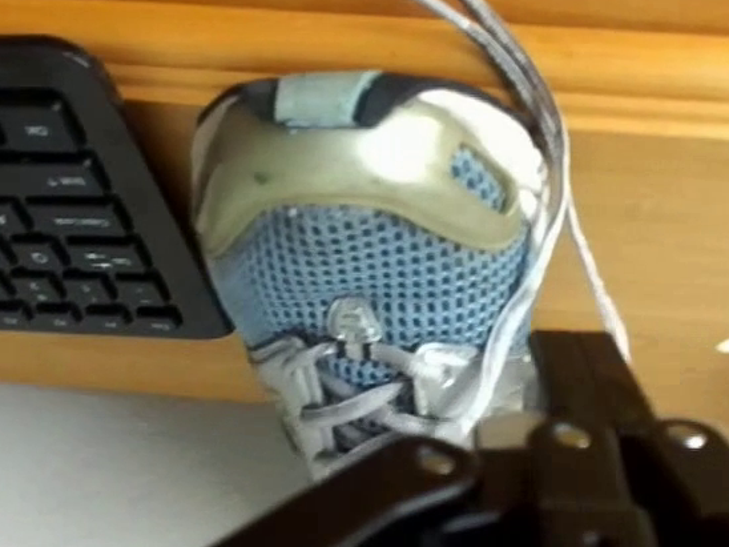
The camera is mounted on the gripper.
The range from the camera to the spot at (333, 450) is 28 centimeters.
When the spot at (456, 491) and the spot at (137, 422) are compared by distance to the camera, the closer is the spot at (456, 491).
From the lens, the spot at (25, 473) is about 49 centimeters away.
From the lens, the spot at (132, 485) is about 48 centimeters away.
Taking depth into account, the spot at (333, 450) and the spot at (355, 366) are 3 centimeters apart.
